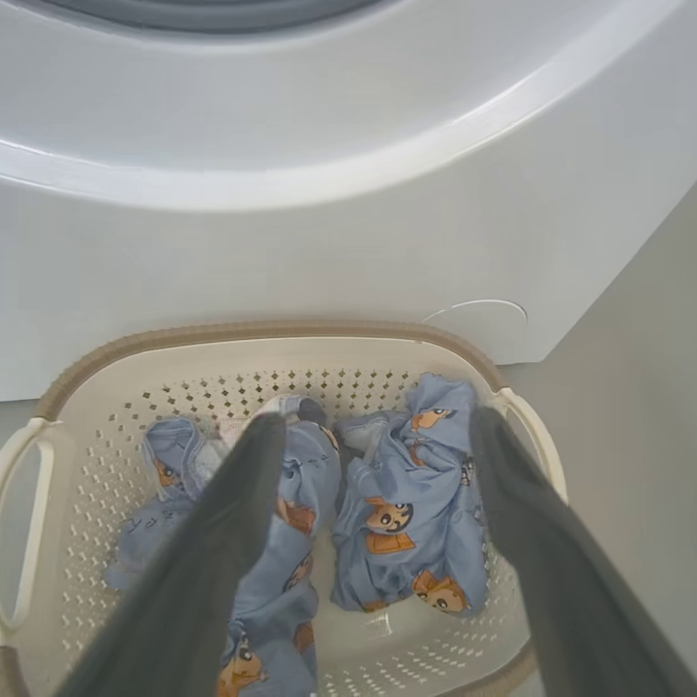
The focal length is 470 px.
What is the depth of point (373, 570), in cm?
32.9
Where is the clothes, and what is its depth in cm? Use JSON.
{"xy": [410, 503], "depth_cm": 29.6}
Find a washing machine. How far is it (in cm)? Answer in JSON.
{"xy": [255, 241], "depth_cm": 26.5}
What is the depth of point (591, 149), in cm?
25.1
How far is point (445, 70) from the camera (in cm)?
21.8
